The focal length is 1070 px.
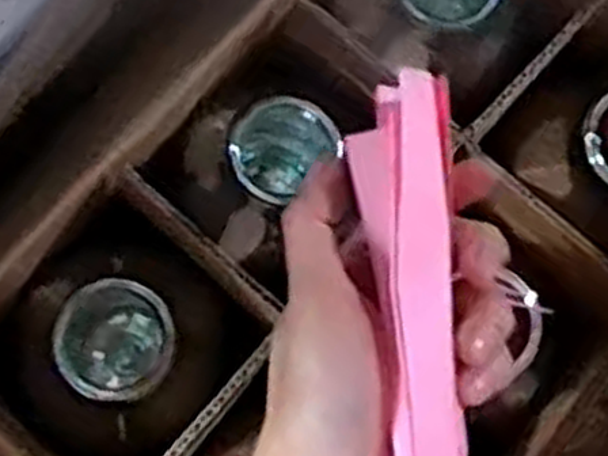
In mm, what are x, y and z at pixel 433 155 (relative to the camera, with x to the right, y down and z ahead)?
(43, -24, 360)

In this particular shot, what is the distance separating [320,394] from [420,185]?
76mm

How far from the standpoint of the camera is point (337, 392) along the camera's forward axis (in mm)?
357

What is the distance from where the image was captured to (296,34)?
53.1 centimetres

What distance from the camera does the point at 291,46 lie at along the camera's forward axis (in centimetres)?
54.4

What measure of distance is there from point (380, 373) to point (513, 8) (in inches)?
10.30

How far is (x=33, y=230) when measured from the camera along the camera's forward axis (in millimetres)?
448

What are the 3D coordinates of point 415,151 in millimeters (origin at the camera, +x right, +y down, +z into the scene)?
(37, -25, 354)

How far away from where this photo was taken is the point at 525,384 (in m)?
0.530

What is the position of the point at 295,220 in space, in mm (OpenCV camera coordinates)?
(-3, -3, 366)

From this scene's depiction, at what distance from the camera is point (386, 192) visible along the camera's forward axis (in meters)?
0.352

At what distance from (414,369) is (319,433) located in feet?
0.122

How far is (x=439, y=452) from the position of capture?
35.7cm

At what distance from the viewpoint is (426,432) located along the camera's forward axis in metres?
0.356

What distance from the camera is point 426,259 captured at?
359 mm

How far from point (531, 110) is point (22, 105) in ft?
0.903

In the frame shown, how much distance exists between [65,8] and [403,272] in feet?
1.009

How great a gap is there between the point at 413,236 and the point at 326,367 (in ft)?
0.169
